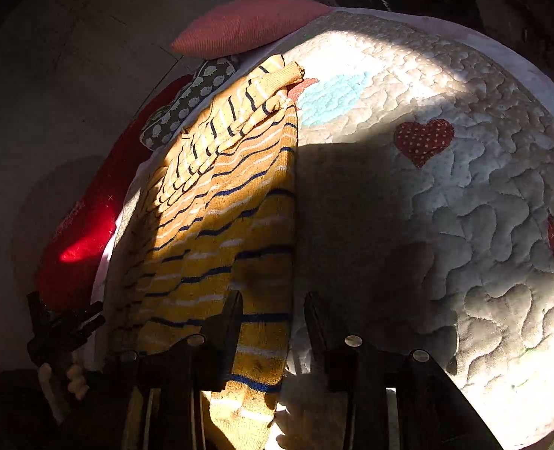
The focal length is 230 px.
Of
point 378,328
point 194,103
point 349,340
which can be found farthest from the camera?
point 194,103

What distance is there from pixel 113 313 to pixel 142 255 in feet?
0.60

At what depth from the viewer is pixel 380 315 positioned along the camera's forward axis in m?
0.10

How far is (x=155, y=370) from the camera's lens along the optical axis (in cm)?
5.9

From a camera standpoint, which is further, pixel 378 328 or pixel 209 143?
pixel 209 143

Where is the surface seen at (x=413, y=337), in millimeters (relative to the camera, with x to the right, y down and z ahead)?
(65, 52, 84)

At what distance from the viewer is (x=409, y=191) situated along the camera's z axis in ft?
0.38

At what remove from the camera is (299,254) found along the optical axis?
15.0 centimetres

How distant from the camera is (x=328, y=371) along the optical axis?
66 mm

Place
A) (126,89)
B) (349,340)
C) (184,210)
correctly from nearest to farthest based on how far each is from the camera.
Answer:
(349,340) < (184,210) < (126,89)

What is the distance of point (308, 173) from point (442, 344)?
0.15m

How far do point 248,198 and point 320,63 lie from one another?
0.22 m

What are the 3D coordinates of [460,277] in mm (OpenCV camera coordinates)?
(88, 23, 81)

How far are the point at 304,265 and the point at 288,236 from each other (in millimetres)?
21

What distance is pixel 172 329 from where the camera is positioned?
6.56 inches

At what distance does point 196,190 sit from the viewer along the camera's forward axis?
0.30 meters

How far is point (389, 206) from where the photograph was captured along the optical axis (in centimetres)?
12.2

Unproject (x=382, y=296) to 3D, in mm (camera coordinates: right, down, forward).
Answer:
(54, 36, 103)

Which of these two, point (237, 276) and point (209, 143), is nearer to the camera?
point (237, 276)

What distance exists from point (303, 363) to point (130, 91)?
8.501 ft

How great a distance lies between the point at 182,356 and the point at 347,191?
0.13m

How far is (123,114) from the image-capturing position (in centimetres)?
182.4

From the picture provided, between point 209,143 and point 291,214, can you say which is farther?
point 209,143
